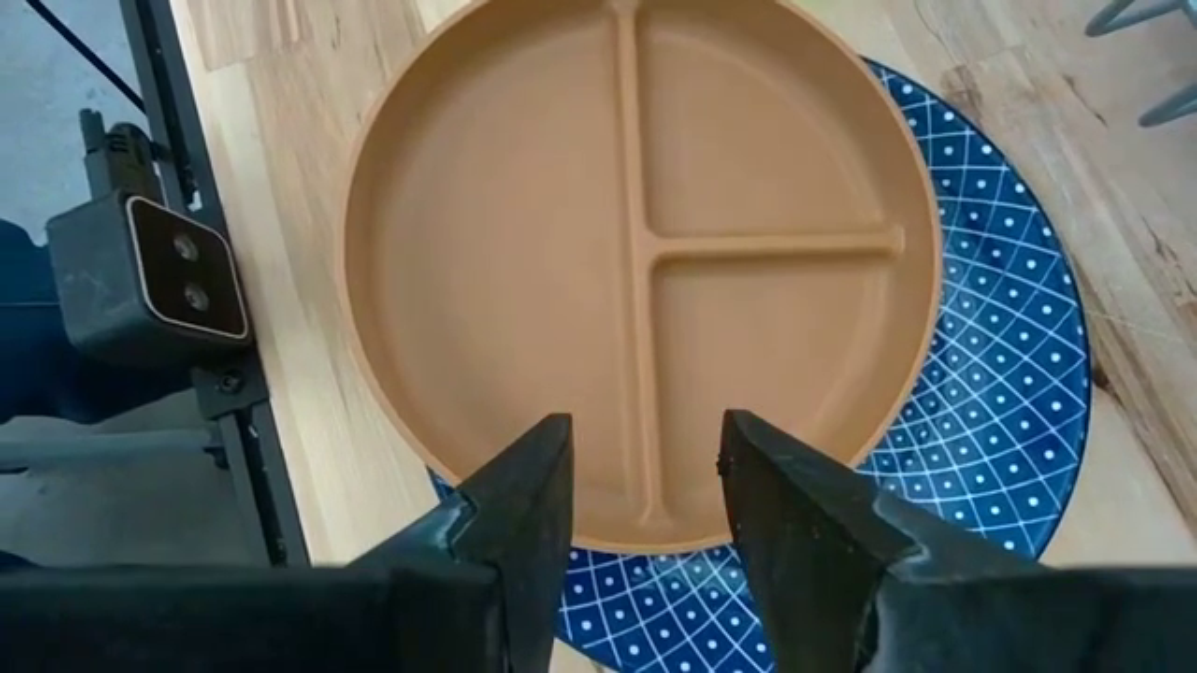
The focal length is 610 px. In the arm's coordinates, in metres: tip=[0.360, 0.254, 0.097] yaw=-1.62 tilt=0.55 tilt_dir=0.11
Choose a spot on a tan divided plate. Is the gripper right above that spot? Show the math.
Tan divided plate: at (636, 262)
Where the gripper would land: (658, 440)
Gap right in the picture ≈ -0.006 m
Gap up in the picture ≈ 0.054 m
Picture right, in the arm's axes = (cos(yaw), sin(yaw)) = (cos(-1.62), sin(-1.62)) = (-0.049, -0.999)
Picture up, in the arm's axes = (-sin(yaw), cos(yaw)) = (0.999, -0.049)
Move = gap right × picture right + gap up × picture up = -0.006 × (-0.049, -0.999) + 0.054 × (0.999, -0.049) = (0.054, 0.003) m
New position = tip + move = (0.360, 0.254) + (0.054, 0.003) = (0.414, 0.257) m
Length of the move = √(0.054² + 0.003²) = 0.054 m
Lined up (within 0.02 m)? 0.054 ≥ 0.02, so no
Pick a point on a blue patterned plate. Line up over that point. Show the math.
Blue patterned plate: at (1012, 374)
Where the gripper would land: (658, 440)
Gap right in the picture ≈ 0.115 m
Gap up in the picture ≈ 0.022 m
Picture right, in the arm's axes = (cos(yaw), sin(yaw)) = (cos(-1.62), sin(-1.62)) = (-0.049, -0.999)
Picture up, in the arm's axes = (-sin(yaw), cos(yaw)) = (0.999, -0.049)
Move = gap right × picture right + gap up × picture up = 0.115 × (-0.049, -0.999) + 0.022 × (0.999, -0.049) = (0.016, -0.116) m
New position = tip + move = (0.360, 0.254) + (0.016, -0.116) = (0.376, 0.138) m
Length of the move = √(0.016² + (-0.116)²) = 0.117 m
Already lined up (within 0.02 m)? 0.117 ≥ 0.02, so no
